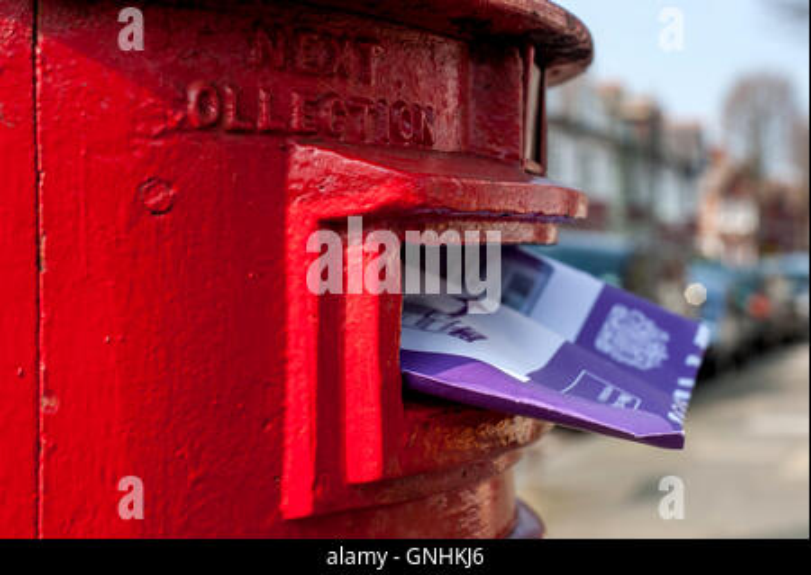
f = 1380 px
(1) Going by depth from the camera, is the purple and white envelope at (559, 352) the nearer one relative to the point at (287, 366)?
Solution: no
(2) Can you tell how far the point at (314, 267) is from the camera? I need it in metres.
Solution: 0.615 metres
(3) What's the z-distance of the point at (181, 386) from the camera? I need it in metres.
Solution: 0.610 metres
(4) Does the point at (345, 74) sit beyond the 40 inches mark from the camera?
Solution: no
